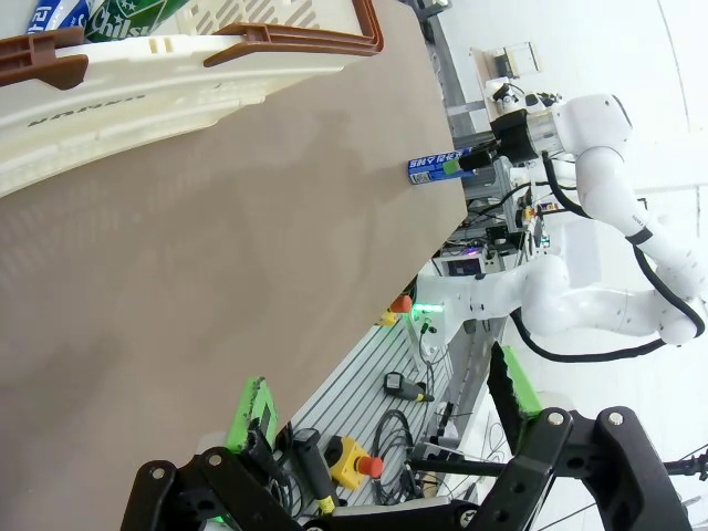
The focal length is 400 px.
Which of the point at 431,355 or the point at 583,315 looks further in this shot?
the point at 431,355

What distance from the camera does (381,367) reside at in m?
0.892

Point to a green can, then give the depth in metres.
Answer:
(121,17), 0.210 metres

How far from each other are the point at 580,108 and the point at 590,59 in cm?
331.0

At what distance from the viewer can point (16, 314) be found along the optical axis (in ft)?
0.698

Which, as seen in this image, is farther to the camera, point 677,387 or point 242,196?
point 677,387

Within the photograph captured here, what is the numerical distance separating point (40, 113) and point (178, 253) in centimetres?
23.5

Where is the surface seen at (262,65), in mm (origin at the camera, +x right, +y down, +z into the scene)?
(-53, -118, 206)

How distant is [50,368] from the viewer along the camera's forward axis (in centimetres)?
23.2

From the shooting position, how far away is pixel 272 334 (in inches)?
17.23

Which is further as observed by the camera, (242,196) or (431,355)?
(431,355)

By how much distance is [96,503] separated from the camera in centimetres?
24.1

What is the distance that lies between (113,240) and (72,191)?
54mm

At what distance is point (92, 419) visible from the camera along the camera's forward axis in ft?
0.839

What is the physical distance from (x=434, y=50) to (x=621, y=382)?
3533mm

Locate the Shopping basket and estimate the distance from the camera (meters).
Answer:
[165,77], 0.157 meters

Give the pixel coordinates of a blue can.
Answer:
(55, 12)

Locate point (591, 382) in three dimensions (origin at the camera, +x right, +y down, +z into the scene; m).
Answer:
(2.006, 0.936, 2.925)

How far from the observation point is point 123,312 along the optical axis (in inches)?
11.50

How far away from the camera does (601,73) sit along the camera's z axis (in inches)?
111.14
